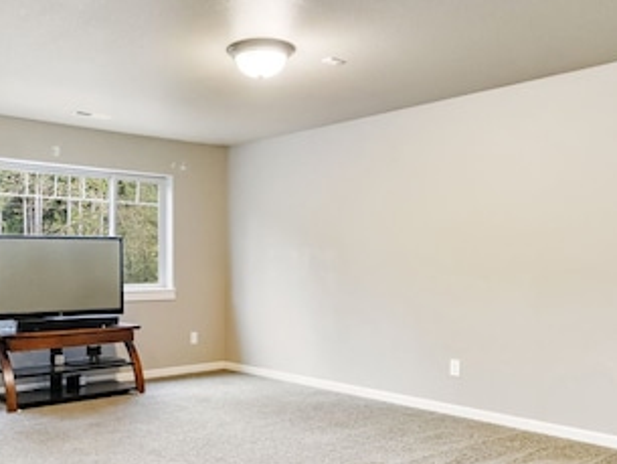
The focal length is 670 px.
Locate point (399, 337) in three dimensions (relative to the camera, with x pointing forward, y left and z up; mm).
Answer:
(5298, -683, -820)

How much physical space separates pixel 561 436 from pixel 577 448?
10.6 inches

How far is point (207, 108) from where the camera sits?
5103 millimetres

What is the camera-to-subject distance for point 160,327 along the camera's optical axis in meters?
6.19

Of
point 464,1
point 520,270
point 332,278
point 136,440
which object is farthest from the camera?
point 332,278

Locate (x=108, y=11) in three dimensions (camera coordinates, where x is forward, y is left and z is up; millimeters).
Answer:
(3113, 953, 1043)

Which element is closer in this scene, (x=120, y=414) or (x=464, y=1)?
(x=464, y=1)

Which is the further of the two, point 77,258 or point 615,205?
point 77,258

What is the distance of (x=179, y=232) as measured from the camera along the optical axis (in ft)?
21.0

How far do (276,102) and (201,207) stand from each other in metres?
1.93

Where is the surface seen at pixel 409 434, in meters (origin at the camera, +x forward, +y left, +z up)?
(4.30, -0.62, -1.28)

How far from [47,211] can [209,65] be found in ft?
7.99

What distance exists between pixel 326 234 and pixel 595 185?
86.9 inches

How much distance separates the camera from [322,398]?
534 cm

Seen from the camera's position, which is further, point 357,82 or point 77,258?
point 77,258

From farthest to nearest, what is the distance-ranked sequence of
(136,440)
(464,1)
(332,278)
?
(332,278) > (136,440) > (464,1)

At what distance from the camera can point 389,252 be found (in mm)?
5401

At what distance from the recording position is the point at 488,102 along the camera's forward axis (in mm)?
4855

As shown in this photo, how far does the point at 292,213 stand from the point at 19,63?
9.51ft

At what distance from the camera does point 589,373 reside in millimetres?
4323

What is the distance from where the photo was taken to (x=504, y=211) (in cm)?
476

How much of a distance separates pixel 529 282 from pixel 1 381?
403cm

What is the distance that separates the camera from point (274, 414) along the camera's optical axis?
15.5ft
